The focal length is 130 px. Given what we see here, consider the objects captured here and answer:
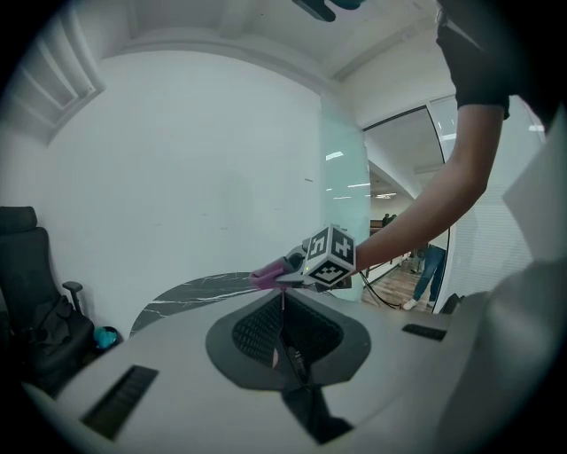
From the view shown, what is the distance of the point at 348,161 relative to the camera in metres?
1.193

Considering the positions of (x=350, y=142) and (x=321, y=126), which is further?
(x=350, y=142)

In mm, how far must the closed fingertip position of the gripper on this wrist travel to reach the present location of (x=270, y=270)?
222

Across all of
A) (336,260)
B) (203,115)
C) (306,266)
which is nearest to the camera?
(336,260)

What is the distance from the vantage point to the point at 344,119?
115.1 cm

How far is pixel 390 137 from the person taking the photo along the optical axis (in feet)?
4.794

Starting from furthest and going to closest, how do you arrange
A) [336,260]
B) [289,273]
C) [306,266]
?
[289,273]
[306,266]
[336,260]

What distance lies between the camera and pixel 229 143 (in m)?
0.752

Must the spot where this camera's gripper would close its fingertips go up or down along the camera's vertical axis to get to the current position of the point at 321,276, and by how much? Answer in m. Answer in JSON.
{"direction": "down", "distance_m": 0.035}

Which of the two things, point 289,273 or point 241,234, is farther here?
point 241,234

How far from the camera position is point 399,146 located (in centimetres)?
153.9

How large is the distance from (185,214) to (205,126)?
0.572 metres

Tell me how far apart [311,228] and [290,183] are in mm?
393

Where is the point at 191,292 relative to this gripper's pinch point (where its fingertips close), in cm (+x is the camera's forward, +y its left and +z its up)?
(39.8, 43.3, -25.5)

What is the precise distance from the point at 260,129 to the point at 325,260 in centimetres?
100.0

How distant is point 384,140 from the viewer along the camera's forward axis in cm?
158.2

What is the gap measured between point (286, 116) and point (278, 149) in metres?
0.330

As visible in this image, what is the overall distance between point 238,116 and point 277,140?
328 mm

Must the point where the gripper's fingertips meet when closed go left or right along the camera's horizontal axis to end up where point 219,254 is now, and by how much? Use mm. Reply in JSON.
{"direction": "left", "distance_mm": 407}

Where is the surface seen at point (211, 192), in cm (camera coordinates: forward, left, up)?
(73.3, 43.5, 19.6)

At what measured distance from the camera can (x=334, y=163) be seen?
1.117 meters

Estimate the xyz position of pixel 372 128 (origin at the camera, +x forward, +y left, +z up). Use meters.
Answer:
(1.177, -1.025, 1.129)

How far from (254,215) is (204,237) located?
0.343m

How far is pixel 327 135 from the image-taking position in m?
1.069

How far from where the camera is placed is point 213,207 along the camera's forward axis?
0.745m

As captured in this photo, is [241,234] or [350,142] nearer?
[241,234]

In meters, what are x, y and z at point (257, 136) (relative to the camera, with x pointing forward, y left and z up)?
(0.827, 0.186, 0.627)
